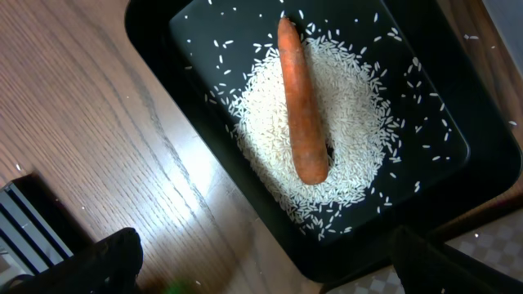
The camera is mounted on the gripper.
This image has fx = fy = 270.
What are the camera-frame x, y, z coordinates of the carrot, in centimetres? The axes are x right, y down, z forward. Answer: (3.5, -0.7, 21.0)
